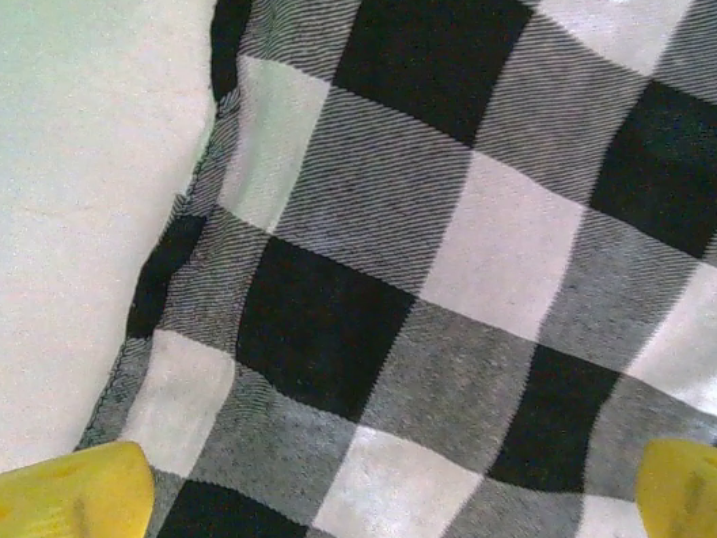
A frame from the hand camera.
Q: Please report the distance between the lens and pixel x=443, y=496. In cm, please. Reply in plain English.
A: The estimated depth of pixel x=443, y=496 from the camera is 16.0 centimeters.
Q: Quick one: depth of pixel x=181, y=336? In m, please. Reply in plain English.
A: Pixel x=181, y=336 is at a depth of 0.151 meters.
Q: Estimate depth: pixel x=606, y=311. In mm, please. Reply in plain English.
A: The distance between the lens and pixel x=606, y=311 is 158 millimeters.
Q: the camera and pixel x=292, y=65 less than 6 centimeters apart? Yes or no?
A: no
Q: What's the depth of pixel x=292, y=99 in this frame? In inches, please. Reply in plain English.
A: The range from the camera to pixel x=292, y=99 is 5.5 inches.
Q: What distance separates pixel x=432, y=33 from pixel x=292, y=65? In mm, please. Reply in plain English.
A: The distance from pixel x=432, y=33 to pixel x=292, y=65 is 37 millimeters.
